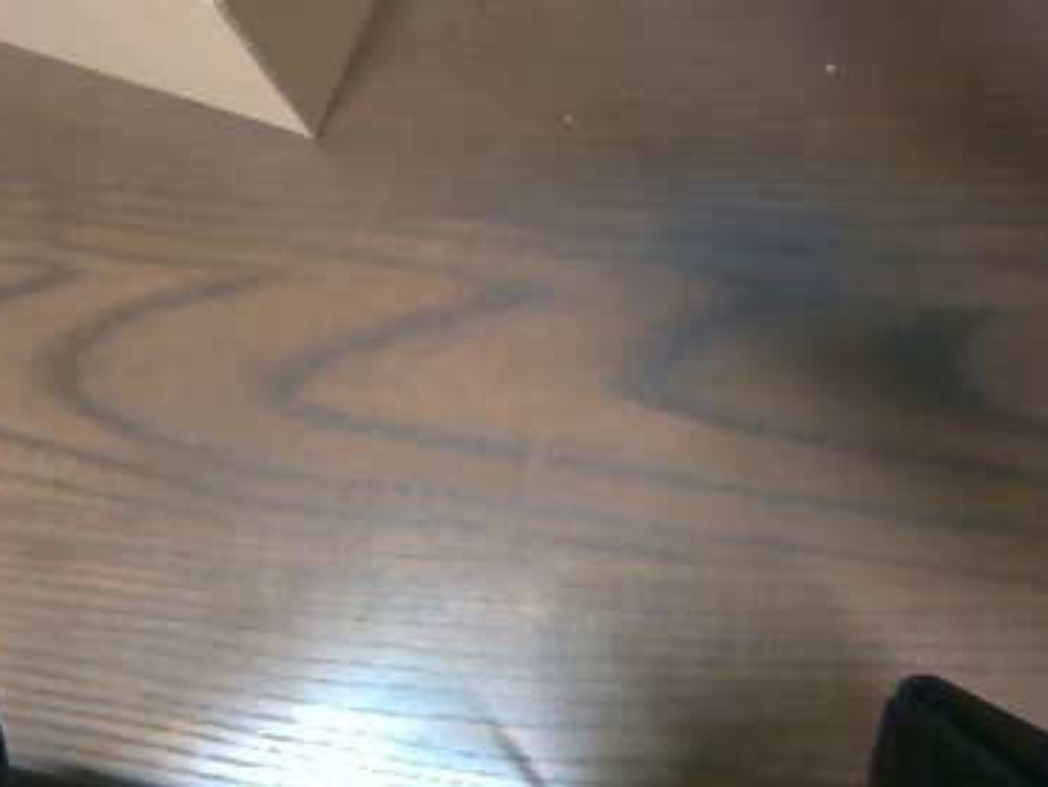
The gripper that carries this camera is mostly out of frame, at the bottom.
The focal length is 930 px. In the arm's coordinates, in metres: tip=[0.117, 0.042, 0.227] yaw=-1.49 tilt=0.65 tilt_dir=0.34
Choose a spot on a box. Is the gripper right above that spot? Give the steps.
Box: at (234, 44)
Going straight down, the gripper lands at: (561, 643)
Error right in the picture ~ -0.101 m
Error up in the picture ~ 0.199 m
Picture right, in the arm's axes = (cos(yaw), sin(yaw)) = (cos(-1.49), sin(-1.49)) = (0.081, -0.997)
Picture up, in the arm's axes = (-sin(yaw), cos(yaw)) = (0.997, 0.081)
Move = error right * picture right + error up * picture up = -0.101 * (0.081, -0.997) + 0.199 * (0.997, 0.081) = (0.190, 0.117) m
New position = tip + move = (0.117, 0.042) + (0.190, 0.117) = (0.307, 0.159) m
Distance to move = sqrt(0.190**2 + 0.117**2) = 0.223 m
Lined up (within 0.02 m)? 0.223 >= 0.02, so no
